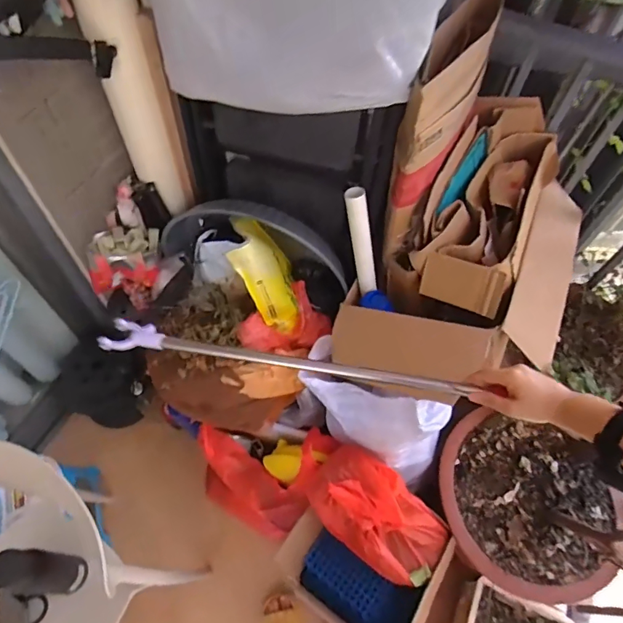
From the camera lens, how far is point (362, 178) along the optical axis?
856mm

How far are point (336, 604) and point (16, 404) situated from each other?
1.016 m

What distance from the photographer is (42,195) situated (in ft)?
3.147

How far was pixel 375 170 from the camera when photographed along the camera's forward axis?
0.832 m

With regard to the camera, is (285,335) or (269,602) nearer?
(285,335)

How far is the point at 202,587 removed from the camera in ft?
3.940

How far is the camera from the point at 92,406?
1.332m

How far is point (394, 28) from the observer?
0.589m

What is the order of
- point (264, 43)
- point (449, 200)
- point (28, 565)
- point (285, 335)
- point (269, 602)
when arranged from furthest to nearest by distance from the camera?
point (269, 602) > point (285, 335) > point (449, 200) > point (28, 565) > point (264, 43)

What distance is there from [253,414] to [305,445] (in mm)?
149

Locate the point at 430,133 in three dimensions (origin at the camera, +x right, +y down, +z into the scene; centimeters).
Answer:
(20.1, -30.1, 75.6)

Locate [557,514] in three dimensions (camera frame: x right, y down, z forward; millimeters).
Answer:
(528, 437, 959)

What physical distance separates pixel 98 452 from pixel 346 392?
80.3 centimetres

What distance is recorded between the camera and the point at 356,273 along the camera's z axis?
991 mm

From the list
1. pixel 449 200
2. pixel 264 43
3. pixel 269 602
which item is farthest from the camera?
pixel 269 602

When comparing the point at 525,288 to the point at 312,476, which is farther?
the point at 525,288

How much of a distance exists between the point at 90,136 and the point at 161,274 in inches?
12.79

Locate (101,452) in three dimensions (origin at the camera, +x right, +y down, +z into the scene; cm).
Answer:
(-60.0, 40.3, 128.0)

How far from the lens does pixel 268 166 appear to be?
932 mm

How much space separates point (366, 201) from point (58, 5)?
1.914 feet

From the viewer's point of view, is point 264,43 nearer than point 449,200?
Yes

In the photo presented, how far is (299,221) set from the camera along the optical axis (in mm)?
954

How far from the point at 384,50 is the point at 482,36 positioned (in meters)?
0.253
